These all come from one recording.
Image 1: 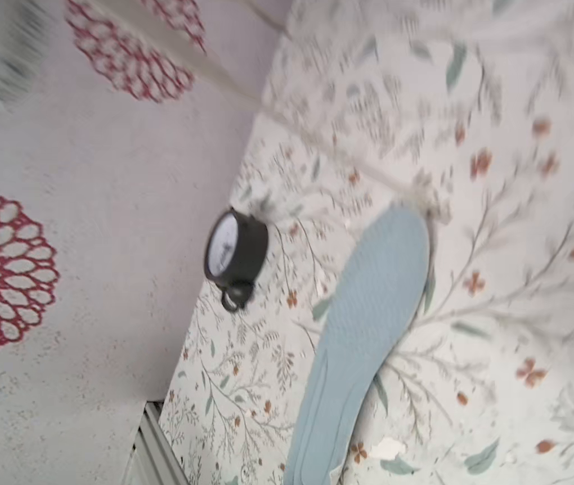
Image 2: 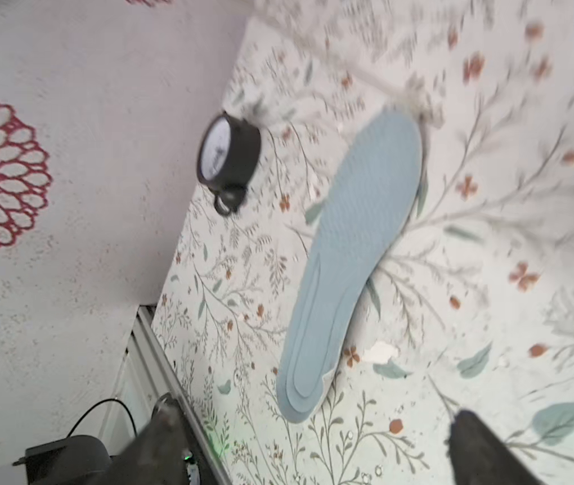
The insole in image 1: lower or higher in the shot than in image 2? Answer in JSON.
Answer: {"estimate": "lower"}
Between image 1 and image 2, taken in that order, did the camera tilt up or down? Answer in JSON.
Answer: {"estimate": "down"}
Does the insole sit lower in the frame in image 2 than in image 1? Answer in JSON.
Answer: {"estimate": "no"}
